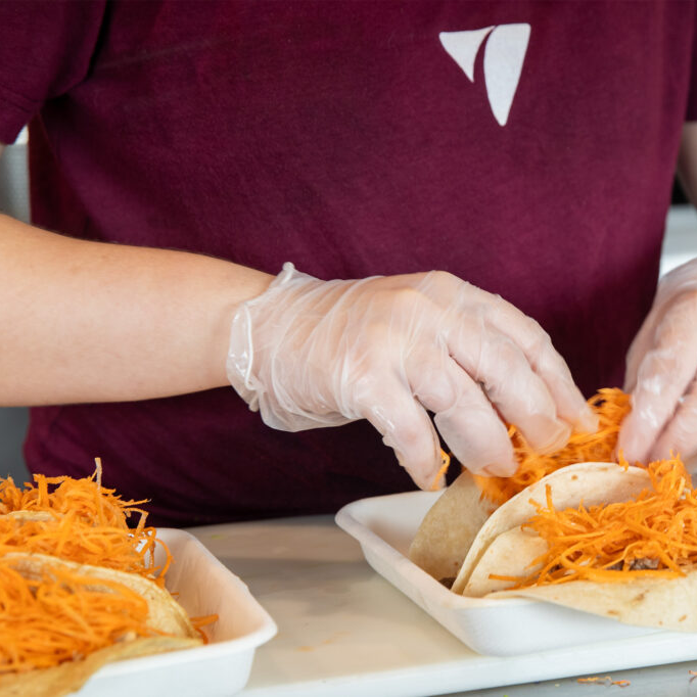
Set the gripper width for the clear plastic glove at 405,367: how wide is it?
about 8.9 cm
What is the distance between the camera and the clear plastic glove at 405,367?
about 74.7 cm
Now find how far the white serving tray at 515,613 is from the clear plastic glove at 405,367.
about 14.6 cm
